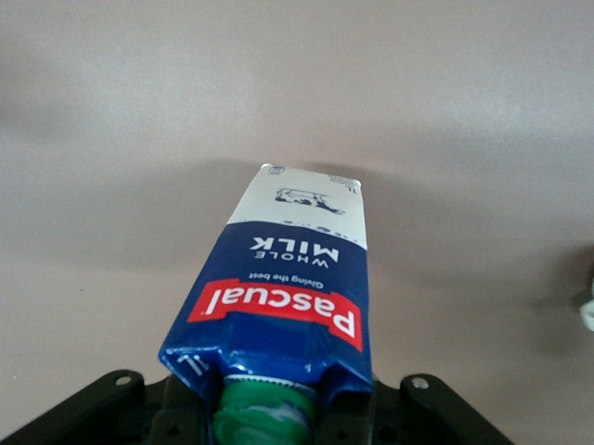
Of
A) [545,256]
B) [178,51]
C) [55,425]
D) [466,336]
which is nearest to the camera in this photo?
[55,425]

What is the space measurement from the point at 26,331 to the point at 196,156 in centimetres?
29.3

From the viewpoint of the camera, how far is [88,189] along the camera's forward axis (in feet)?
1.189

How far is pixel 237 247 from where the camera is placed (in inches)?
5.99

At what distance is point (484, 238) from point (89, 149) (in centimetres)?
40.9

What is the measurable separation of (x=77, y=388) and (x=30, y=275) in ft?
0.500

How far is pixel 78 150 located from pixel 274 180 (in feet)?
0.801

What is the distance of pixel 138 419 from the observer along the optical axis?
105 millimetres

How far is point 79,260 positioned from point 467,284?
0.420 metres

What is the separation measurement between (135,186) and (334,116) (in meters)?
0.209

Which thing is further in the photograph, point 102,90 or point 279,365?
point 102,90

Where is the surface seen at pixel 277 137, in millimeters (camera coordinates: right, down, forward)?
(-22, -85, 345)

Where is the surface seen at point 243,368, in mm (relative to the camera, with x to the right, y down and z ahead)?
(-17, 43, 108)

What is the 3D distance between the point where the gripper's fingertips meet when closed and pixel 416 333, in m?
0.286

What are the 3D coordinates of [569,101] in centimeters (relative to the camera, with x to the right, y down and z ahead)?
(25.1, -11.7, 33.2)

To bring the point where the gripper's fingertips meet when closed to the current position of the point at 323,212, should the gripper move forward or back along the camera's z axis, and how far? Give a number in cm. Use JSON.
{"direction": "forward", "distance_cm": 2.5}

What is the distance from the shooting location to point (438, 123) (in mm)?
340

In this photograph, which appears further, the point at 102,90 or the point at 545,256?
the point at 545,256

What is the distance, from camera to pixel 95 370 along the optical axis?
426mm

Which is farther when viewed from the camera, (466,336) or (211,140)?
(466,336)

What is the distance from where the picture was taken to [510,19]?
0.314m

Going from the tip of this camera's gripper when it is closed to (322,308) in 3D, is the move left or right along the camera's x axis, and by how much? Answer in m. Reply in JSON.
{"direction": "right", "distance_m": 0.018}

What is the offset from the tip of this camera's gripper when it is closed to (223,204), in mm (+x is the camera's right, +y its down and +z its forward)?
(-67, -85, 201)

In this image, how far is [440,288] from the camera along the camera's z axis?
389 mm

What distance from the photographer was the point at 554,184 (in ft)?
1.164

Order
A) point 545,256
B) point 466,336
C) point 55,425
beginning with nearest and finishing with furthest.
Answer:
point 55,425 < point 545,256 < point 466,336

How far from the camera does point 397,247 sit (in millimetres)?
376
